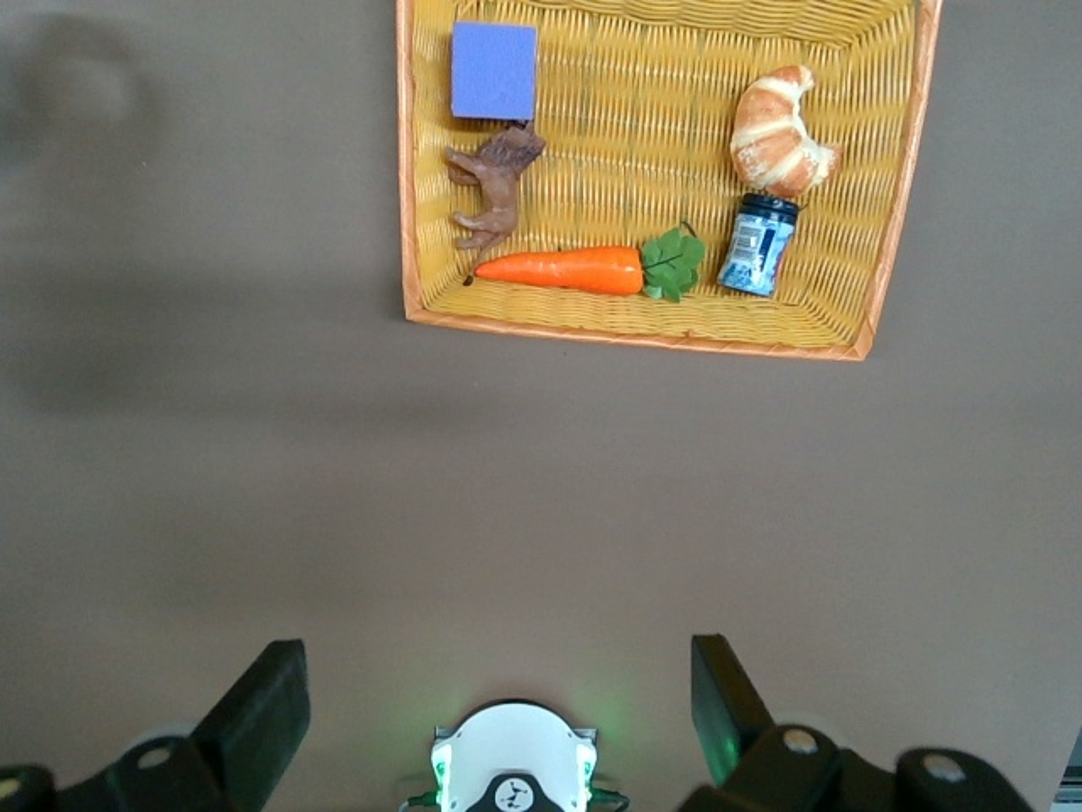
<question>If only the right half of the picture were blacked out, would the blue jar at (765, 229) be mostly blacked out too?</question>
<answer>yes</answer>
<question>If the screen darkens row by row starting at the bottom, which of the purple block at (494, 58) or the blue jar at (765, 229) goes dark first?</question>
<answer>the blue jar</answer>
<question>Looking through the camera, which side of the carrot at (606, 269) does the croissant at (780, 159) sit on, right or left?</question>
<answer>right</answer>
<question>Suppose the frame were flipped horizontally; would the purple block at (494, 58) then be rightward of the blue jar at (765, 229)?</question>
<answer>yes</answer>
